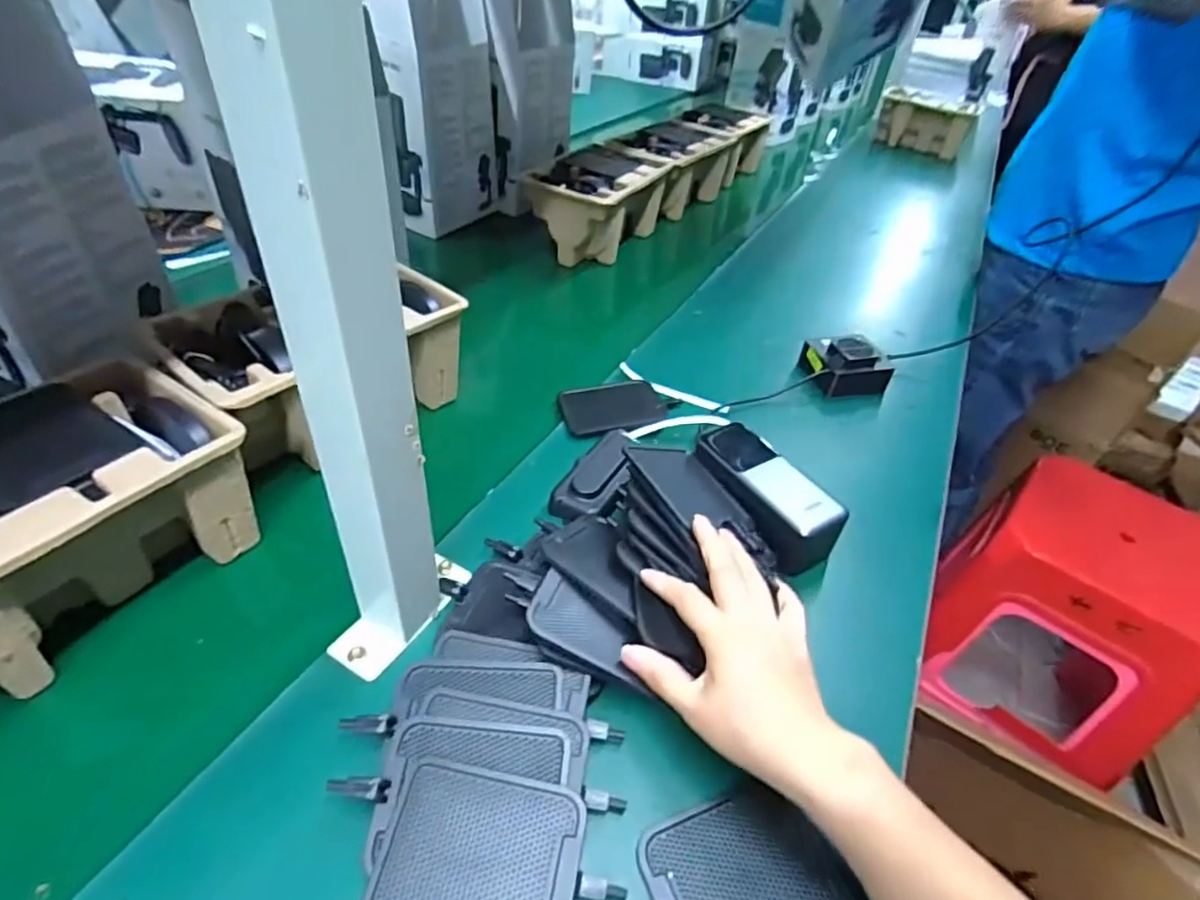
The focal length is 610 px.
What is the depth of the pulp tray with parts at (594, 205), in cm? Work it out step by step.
Edge pixels: (519, 180), (667, 179)
Real size ≈ 21.7 cm
Size in the image = √((667 − 519)² + (180 − 179)²) = 148 px
Distance = focal length × real size ÷ size in the image = 610 × 21.7 ÷ 148 = 89.4 cm
